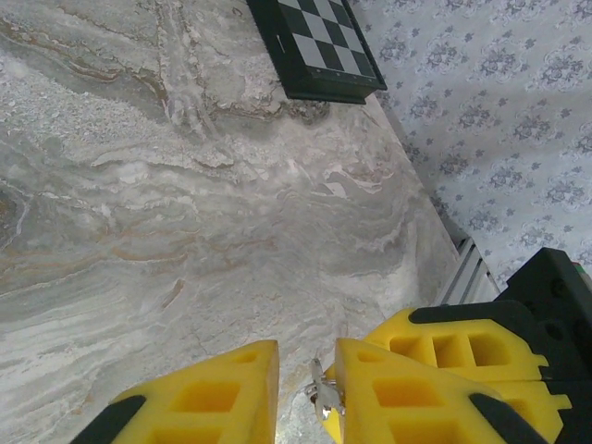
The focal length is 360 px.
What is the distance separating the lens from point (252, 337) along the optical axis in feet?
0.929

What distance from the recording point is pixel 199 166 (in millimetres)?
304

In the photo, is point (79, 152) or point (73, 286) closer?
point (73, 286)

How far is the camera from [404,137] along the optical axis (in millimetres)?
676

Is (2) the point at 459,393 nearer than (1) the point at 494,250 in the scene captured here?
Yes

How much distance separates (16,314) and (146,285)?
0.071 metres

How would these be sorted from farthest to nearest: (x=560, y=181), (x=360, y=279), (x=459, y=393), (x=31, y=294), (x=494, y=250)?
(x=494, y=250) → (x=560, y=181) → (x=360, y=279) → (x=31, y=294) → (x=459, y=393)

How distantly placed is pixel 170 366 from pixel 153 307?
0.040 meters

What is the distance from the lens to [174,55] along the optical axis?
32.7cm

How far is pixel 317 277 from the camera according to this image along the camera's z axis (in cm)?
35.6

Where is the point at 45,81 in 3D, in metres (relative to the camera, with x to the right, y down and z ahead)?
(-0.171, -0.095, 0.241)

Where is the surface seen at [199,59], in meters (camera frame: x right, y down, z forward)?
(-0.098, -0.157, 0.348)

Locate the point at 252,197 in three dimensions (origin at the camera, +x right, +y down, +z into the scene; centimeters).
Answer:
(-4.4, -2.3, 33.4)

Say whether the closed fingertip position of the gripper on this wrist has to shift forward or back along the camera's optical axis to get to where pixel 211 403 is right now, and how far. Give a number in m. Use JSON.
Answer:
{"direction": "back", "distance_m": 0.021}

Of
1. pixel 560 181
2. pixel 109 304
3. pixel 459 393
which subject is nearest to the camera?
pixel 459 393

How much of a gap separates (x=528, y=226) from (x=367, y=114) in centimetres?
33.8

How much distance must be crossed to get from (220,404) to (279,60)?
1.355 feet

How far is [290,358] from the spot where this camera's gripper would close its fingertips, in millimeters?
223

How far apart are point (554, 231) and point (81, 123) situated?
671mm

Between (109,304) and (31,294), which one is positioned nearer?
(31,294)

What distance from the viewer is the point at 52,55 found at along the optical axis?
9.85 inches

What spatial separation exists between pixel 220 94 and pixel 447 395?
34.2 centimetres

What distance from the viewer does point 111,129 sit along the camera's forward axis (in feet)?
0.859

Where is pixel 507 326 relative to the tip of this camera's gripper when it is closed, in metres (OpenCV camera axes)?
(0.063, -0.002, 0.020)

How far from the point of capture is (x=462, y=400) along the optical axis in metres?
0.062

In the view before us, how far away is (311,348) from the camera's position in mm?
319

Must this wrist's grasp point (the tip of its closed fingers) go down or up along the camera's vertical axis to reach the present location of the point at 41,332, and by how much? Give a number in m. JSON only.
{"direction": "down", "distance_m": 0.025}
